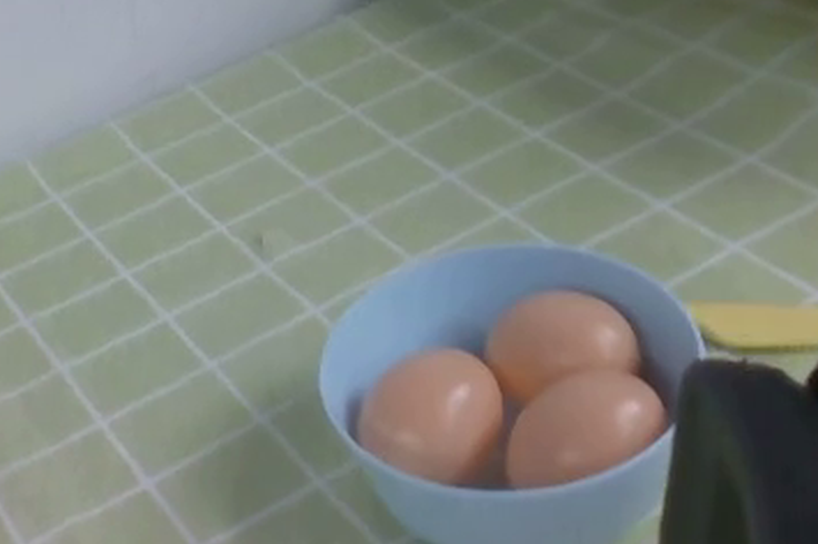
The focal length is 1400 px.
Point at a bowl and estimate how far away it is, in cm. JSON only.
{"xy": [434, 303], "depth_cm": 50.6}
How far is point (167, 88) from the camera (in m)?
0.776
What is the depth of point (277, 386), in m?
0.547
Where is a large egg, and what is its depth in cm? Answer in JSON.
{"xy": [558, 335], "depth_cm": 47.1}
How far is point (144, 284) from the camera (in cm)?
62.7
